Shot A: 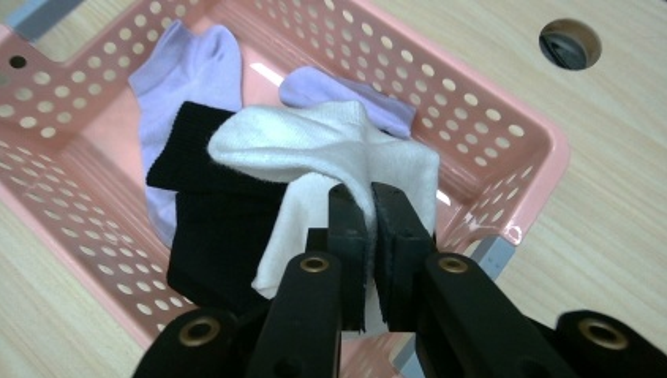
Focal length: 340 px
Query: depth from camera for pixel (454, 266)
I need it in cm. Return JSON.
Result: {"answer_cm": 7.3}
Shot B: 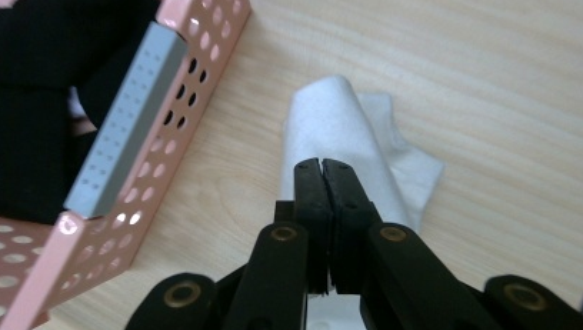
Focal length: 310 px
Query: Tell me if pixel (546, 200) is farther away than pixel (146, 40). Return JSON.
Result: {"answer": true}
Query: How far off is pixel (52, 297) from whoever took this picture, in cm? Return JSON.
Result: {"answer_cm": 11.9}
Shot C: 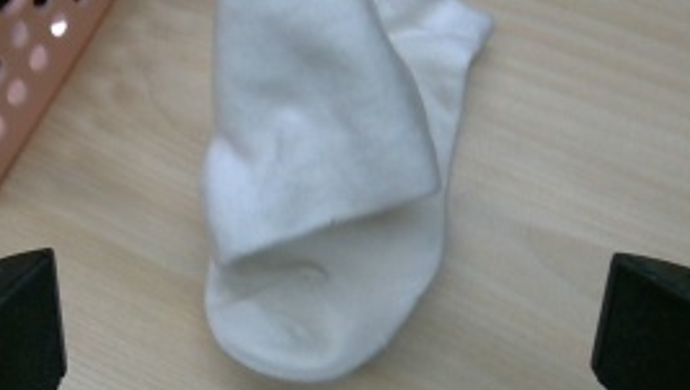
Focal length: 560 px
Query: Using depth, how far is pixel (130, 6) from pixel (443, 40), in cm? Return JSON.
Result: {"answer_cm": 12.6}
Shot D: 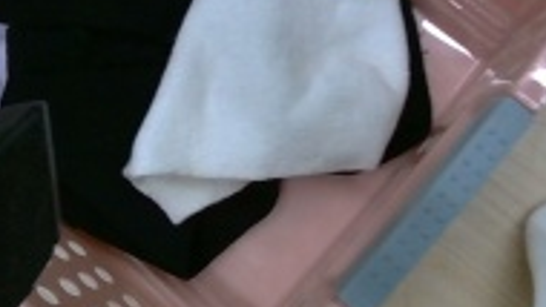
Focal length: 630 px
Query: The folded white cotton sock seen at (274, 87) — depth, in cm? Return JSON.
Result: {"answer_cm": 22.7}
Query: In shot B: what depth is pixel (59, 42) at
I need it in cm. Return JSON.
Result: {"answer_cm": 18.0}
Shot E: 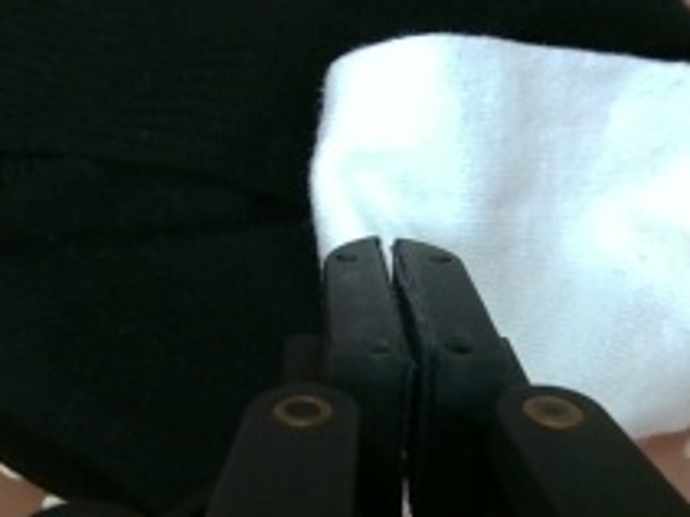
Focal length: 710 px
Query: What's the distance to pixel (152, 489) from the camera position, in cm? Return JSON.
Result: {"answer_cm": 14.6}
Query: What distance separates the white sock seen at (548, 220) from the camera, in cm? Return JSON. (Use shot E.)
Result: {"answer_cm": 13.1}
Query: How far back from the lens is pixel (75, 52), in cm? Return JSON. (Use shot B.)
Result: {"answer_cm": 18.4}
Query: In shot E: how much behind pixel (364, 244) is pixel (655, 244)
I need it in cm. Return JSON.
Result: {"answer_cm": 2.7}
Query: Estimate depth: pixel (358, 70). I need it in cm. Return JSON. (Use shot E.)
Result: {"answer_cm": 12.5}
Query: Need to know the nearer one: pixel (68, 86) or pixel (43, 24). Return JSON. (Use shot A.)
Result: {"answer": "pixel (43, 24)"}
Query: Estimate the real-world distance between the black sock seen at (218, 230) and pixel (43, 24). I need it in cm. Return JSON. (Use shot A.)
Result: {"answer_cm": 16.3}
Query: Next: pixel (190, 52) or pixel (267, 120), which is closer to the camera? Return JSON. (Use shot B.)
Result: {"answer": "pixel (190, 52)"}
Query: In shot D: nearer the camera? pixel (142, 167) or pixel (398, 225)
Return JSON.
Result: {"answer": "pixel (398, 225)"}
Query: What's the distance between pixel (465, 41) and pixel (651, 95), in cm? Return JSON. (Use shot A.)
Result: {"answer_cm": 14.8}
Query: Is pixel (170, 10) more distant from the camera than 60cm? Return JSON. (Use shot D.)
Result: {"answer": false}
